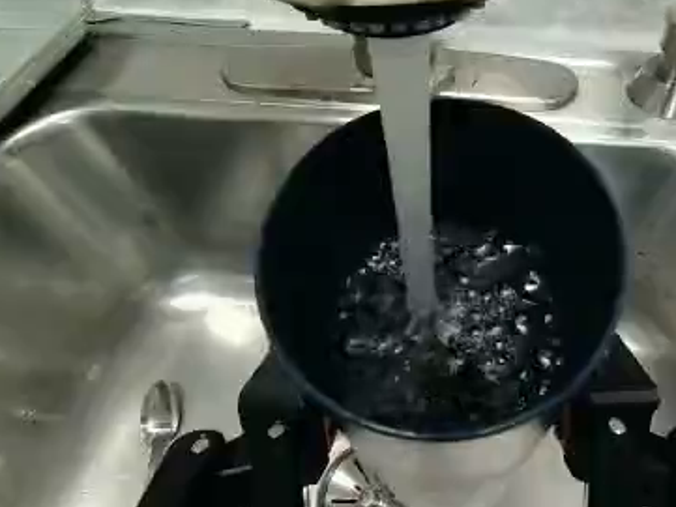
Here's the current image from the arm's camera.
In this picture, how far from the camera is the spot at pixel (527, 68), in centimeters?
Somewhere near 30.6 centimeters.
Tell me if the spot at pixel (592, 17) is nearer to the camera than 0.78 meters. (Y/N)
Y
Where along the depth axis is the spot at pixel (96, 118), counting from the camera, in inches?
14.5 inches, roughly.
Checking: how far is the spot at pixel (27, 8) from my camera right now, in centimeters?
43.2 centimeters, roughly.
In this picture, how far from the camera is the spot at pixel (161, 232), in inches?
Roughly 17.8 inches from the viewpoint.
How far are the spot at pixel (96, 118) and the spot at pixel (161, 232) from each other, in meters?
The distance is about 0.116 meters.
